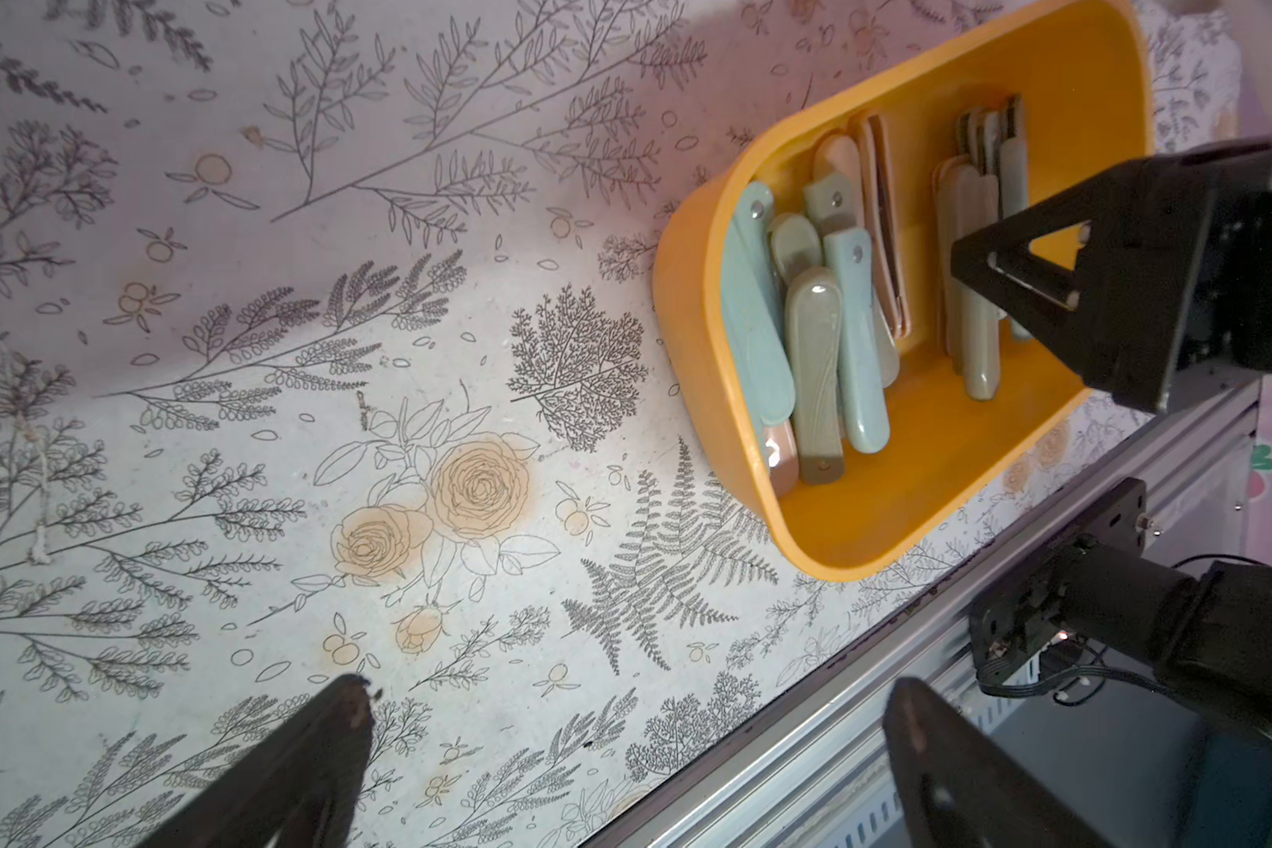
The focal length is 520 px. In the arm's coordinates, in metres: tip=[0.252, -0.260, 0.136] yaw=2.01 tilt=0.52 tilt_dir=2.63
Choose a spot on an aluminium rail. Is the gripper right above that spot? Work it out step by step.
Aluminium rail: pixel (843, 724)
Going straight down, the gripper lands at: (507, 480)
Error right in the picture: about 0.197 m
Error up in the picture: about -0.176 m
Picture right, in the arm's axes = (cos(yaw), sin(yaw)) = (cos(2.01), sin(2.01)) = (-0.425, 0.905)
Picture up, in the arm's axes = (-sin(yaw), cos(yaw)) = (-0.905, -0.425)
Move = error right * picture right + error up * picture up = 0.197 * (-0.425, 0.905) + (-0.176) * (-0.905, -0.425) = (0.076, 0.253) m
New position = tip + move = (0.252, -0.260) + (0.076, 0.253) = (0.328, -0.007) m
Distance to move = sqrt(0.076^2 + 0.253^2) = 0.264 m
Lined up (within 0.02 m)? 0.264 >= 0.02, so no
